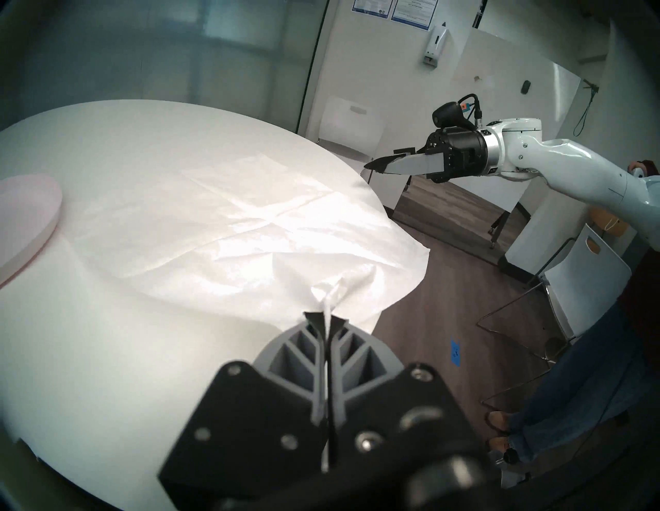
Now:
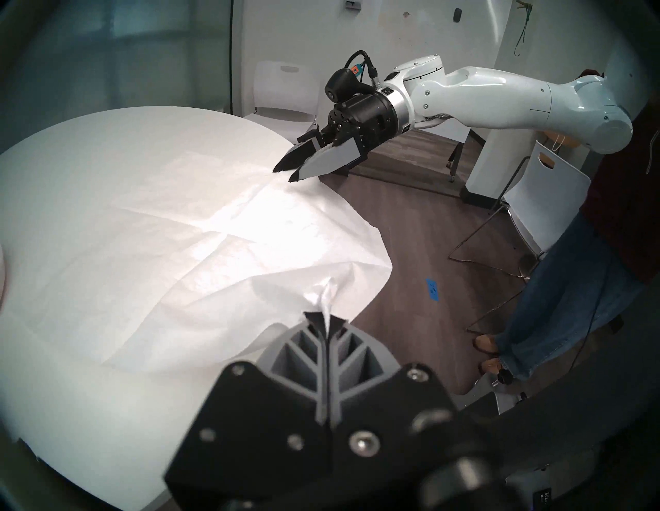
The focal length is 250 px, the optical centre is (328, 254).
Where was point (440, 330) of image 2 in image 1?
[456, 397]
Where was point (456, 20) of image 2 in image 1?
[523, 91]
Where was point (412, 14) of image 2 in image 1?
[482, 79]
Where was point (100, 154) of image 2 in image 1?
[183, 141]
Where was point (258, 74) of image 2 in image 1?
[328, 109]
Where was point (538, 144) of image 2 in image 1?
[587, 227]
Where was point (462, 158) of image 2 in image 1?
[506, 227]
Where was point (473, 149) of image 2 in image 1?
[518, 221]
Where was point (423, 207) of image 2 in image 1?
[459, 267]
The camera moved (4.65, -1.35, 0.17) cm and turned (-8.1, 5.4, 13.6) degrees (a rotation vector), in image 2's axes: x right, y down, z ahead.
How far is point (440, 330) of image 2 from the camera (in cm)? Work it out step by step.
In image 1: (456, 397)
Lens distortion: too large to triangulate
Depth by eye ≈ 110.0 cm
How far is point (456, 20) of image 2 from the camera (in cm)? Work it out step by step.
In image 1: (523, 91)
Lens distortion: too large to triangulate
Depth by eye ≈ 175.3 cm
